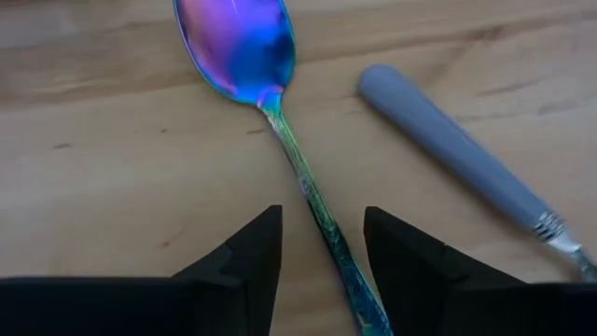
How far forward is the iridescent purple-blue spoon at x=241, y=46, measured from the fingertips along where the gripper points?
Around 21 mm to go.
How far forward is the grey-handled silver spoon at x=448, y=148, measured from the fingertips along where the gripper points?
Around 13 mm to go.
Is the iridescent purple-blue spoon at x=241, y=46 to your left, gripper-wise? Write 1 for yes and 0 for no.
1
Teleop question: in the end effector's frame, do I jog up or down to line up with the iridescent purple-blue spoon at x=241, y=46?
You'd move up.
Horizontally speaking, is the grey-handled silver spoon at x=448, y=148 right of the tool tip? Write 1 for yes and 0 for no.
1
